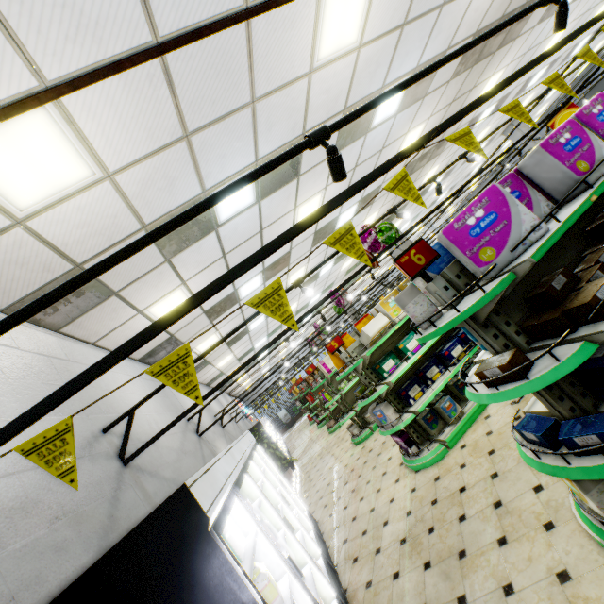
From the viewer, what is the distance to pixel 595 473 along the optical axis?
1826mm

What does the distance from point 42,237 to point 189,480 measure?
9.12 ft

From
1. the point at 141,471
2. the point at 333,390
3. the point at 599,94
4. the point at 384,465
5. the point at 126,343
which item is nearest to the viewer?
the point at 126,343

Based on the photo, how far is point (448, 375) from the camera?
5.10m

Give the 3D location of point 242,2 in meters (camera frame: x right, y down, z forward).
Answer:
(-0.52, -2.58, 2.60)

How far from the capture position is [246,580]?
5.63 ft

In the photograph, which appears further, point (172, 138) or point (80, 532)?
point (172, 138)

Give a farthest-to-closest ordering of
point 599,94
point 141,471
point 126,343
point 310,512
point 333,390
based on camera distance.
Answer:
point 333,390, point 310,512, point 141,471, point 599,94, point 126,343

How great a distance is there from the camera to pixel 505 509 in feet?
10.0

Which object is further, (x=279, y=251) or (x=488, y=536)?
(x=279, y=251)

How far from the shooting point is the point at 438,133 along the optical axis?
202 cm

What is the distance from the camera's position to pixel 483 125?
11.9 meters

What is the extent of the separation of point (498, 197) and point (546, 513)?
2.79m

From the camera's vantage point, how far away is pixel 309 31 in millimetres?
3277

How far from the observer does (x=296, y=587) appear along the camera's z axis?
2521 millimetres

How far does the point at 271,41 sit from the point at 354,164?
384cm

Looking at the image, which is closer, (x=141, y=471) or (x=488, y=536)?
(x=488, y=536)

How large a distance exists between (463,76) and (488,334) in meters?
7.63

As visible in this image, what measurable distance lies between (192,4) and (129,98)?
0.88m

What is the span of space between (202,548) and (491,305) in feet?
7.83

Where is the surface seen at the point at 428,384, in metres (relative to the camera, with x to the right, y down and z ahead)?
(2.24, 1.46, 5.34)

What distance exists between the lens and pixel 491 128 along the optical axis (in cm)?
1345

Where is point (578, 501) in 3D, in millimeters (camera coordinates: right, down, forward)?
(2196, 1583, 2395)
